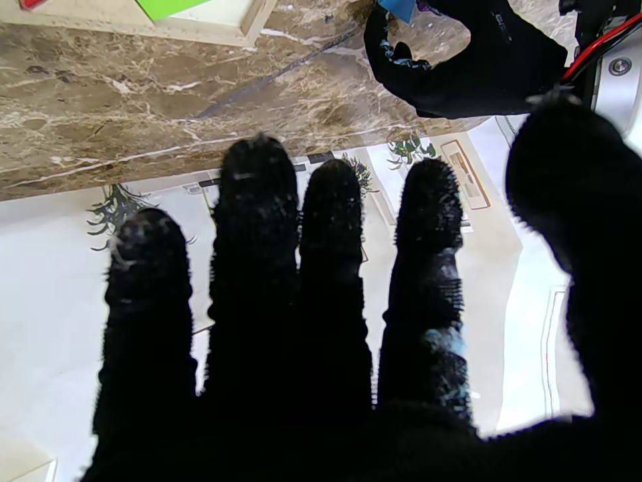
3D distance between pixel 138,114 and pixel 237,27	0.131 m
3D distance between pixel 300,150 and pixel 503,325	0.539 m
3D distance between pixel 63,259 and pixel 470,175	0.780 m
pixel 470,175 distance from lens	0.833 m
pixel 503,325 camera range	0.750 m
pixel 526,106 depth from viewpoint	0.279 m
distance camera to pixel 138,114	0.328 m
